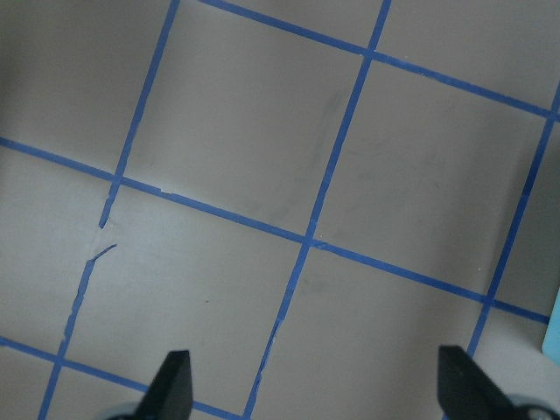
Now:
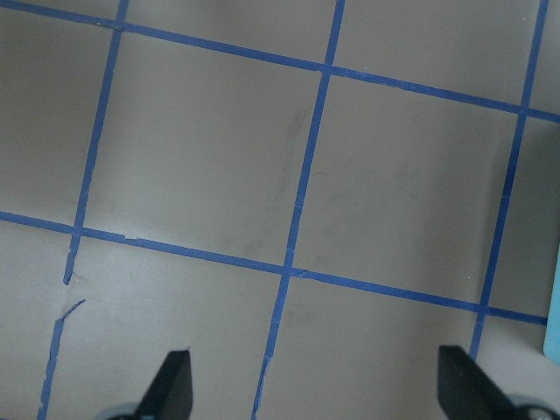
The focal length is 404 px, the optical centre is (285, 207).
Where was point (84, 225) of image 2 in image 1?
[124, 174]
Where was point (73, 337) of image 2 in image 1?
[101, 277]
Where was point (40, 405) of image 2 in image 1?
[63, 338]
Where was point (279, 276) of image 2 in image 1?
[300, 245]
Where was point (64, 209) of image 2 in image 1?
[108, 157]
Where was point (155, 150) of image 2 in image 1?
[198, 113]
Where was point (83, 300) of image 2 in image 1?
[115, 245]
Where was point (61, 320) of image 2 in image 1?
[92, 261]
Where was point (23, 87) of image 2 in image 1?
[82, 38]
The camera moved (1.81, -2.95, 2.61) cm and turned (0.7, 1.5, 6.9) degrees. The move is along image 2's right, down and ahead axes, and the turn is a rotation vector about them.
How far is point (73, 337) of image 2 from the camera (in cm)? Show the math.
Same point in image 1: (101, 277)
Lens distortion: small
Corrected for the turn = (101, 277) rotated by (-0.7, -1.5, -6.9) degrees = (98, 306)
Disparity in y = 306 - 337 = -31 px
Pixels from centre = 306 - 207 = 99 px
Depth = (focal length * move down - pixels from centre * move ahead) / disparity = (404 * (-2.95) - 99 * 2.61) / (-31) = (-1191.8 - 258.39) / (-31) = -1450.19 / (-31) = 46.8 cm
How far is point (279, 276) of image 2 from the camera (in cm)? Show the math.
Same point in image 1: (300, 245)
Lens distortion: small
Corrected for the turn = (300, 245) rotated by (-0.7, -1.5, -6.9) degrees = (294, 248)
Disparity in y = 248 - 276 = -28 px
Pixels from centre = 248 - 207 = 41 px
Depth = (focal length * move down - pixels from centre * move ahead) / disparity = (404 * (-2.95) - 41 * 2.61) / (-28) = (-1191.8 - 107.01) / (-28) = -1298.81 / (-28) = 46.4 cm
